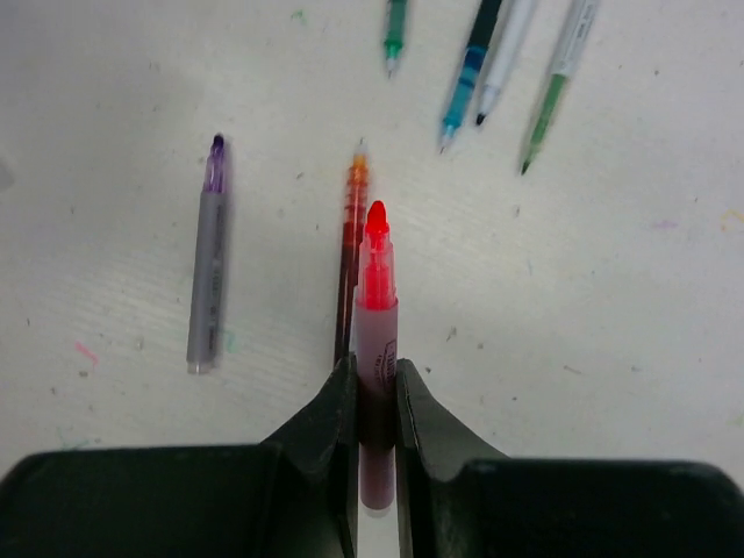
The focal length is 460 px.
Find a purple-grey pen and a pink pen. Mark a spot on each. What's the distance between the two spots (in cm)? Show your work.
Purple-grey pen: pixel (213, 204), depth ≈ 19.5 cm
Pink pen: pixel (376, 313), depth ≈ 12.6 cm
Difference across the image ≈ 8.2 cm
Depth difference = 19.5 − 12.6 = 6.9 cm
Distance = √(difference across the image² + depth difference²) = √(8.2² + 6.9²) = 10.7 cm
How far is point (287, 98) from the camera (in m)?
0.202
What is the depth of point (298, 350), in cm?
21.2
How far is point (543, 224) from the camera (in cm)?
21.5
